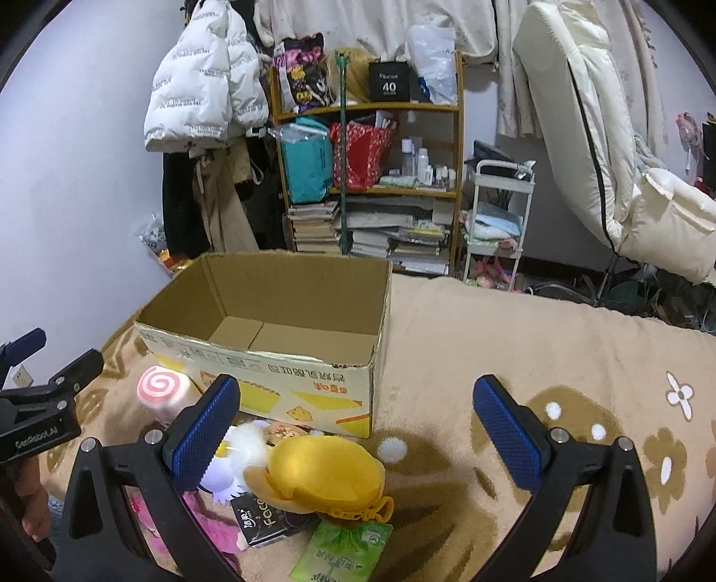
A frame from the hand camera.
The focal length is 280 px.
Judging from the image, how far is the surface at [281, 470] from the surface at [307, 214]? 101.7cm
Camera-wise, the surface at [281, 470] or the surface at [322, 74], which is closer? the surface at [281, 470]
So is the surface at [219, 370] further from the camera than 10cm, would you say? yep
